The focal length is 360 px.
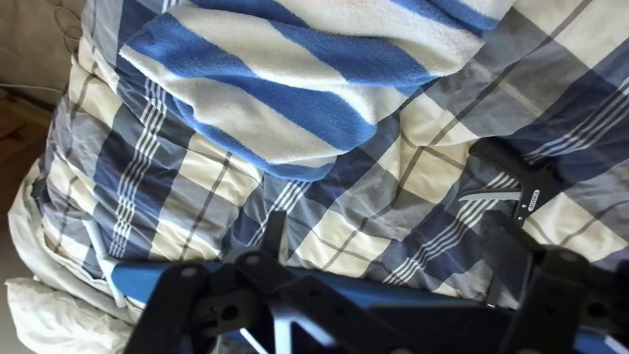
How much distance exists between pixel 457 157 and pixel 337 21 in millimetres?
295

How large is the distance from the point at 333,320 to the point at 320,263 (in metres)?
0.72

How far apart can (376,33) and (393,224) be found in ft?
1.15

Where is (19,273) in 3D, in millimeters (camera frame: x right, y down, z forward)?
(-947, 301, 1152)

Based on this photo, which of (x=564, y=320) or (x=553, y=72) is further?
(x=553, y=72)

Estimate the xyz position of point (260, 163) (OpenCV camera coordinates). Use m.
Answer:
(-0.081, -0.022, 0.520)

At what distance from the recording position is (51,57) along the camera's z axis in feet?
4.72

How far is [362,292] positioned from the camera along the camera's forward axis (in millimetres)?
786

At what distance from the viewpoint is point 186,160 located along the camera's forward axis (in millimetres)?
712

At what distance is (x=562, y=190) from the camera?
566 mm

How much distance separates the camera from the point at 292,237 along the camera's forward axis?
757 millimetres

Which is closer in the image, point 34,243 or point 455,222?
point 455,222

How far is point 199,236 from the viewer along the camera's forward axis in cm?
81.6

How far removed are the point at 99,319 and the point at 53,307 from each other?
127 mm

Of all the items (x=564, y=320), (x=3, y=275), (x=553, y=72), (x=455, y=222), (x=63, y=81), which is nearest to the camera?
(x=564, y=320)

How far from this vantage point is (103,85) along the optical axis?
68.9 centimetres

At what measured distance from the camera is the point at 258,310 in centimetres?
11.6

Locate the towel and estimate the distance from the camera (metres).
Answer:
(295, 94), 0.492 metres
